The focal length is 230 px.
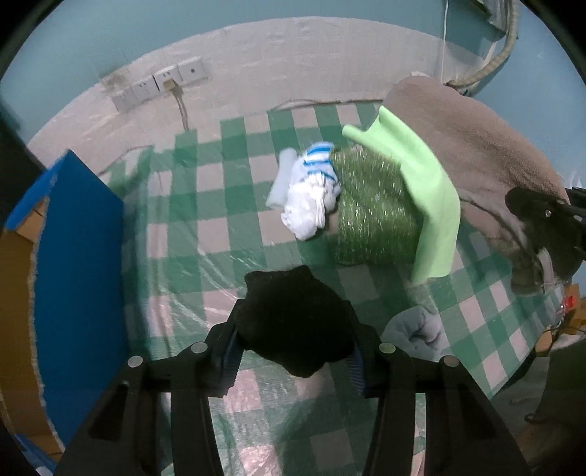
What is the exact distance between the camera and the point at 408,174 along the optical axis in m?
0.129

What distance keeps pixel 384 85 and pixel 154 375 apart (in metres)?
1.068

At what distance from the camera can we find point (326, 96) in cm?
73.5

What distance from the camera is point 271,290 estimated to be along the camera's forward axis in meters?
0.096

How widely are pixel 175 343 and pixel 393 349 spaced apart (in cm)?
15.9

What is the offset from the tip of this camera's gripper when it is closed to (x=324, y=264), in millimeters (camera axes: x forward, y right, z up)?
(68, 29, 19)

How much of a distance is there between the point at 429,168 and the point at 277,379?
0.615 ft

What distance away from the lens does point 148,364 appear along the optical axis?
0.064m

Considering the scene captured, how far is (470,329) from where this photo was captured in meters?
0.163

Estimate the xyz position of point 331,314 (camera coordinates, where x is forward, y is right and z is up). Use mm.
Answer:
(91, 17, -28)

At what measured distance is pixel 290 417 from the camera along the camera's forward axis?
5.53 inches

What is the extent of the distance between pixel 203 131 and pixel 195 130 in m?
0.012

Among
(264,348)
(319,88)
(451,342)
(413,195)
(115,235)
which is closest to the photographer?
(264,348)

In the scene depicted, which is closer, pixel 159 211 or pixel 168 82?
pixel 159 211

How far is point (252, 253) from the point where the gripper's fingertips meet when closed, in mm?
79

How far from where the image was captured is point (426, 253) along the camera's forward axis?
132mm

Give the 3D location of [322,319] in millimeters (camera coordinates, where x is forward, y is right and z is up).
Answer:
(88, 13, -30)

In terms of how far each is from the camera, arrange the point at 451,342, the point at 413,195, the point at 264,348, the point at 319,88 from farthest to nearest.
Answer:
the point at 319,88, the point at 451,342, the point at 413,195, the point at 264,348

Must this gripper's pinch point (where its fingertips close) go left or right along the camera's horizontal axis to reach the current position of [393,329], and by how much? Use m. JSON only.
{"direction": "right", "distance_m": 0.070}

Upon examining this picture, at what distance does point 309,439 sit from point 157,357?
0.457 feet

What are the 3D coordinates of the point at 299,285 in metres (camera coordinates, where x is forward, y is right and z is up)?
(0.102, 0.004, -0.018)

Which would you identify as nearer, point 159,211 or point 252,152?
point 159,211

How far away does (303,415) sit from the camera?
0.465 feet

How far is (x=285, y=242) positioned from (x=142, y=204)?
0.529 ft

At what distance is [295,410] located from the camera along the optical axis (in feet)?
0.471

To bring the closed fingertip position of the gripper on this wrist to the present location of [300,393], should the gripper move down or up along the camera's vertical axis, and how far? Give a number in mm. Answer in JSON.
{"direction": "down", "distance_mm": 81}
